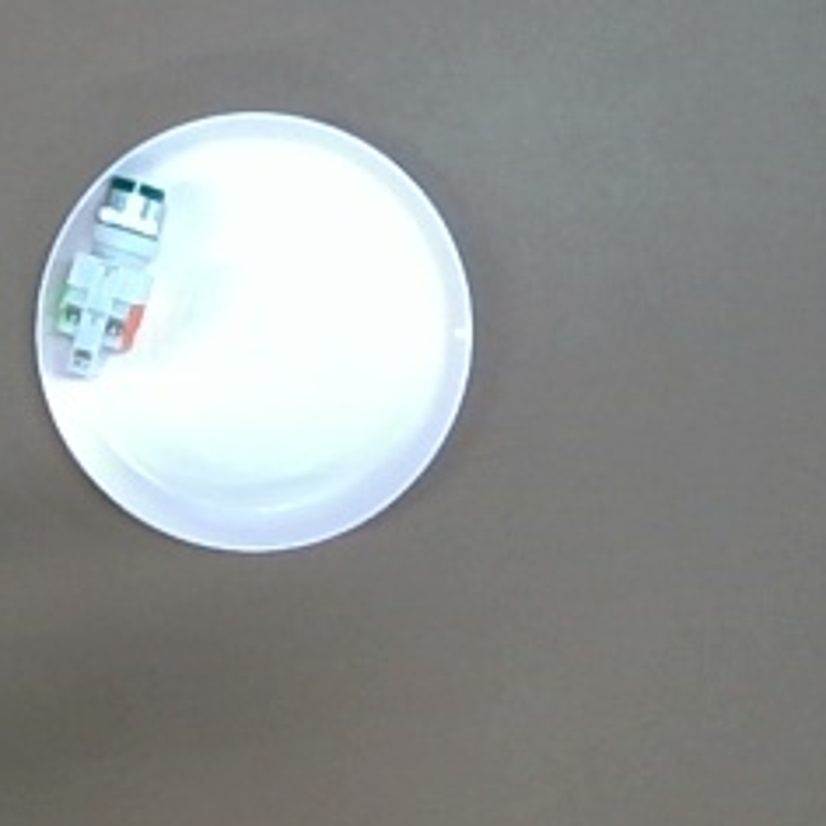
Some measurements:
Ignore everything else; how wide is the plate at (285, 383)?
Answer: It's about 18.5cm across.
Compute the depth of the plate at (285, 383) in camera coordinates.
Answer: The plate at (285, 383) sits about 59.4cm away.
